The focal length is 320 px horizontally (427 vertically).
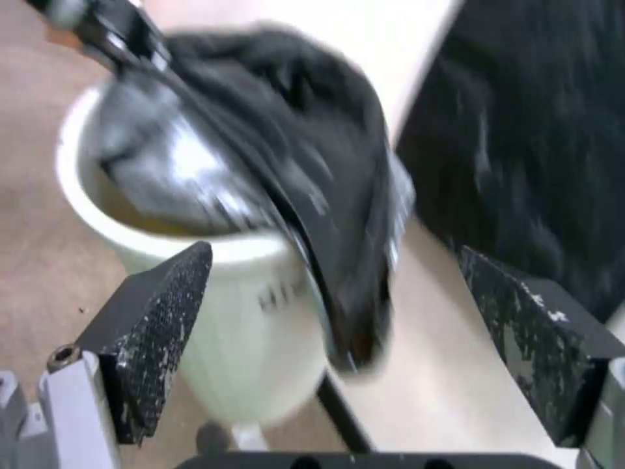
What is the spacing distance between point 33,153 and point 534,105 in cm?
116.3

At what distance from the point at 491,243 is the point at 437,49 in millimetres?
224

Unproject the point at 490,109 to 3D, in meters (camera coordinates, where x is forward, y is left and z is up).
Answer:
(0.405, -0.229, 0.121)

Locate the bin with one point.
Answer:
(241, 333)

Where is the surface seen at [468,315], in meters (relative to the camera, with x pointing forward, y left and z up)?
(0.500, -0.247, -0.098)

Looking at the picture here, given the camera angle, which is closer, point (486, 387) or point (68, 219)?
point (486, 387)

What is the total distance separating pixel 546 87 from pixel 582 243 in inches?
5.49

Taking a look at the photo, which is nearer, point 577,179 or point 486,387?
point 577,179

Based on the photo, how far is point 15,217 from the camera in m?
0.727

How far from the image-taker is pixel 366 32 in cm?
58.3

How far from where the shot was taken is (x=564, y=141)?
0.350 meters

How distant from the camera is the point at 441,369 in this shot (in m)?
0.541

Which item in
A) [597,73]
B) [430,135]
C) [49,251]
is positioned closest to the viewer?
[597,73]

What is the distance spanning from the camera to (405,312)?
1.905 ft

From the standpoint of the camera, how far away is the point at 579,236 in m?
0.342

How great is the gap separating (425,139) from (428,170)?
0.118ft

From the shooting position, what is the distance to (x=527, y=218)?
1.239ft

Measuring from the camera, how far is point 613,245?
323 mm
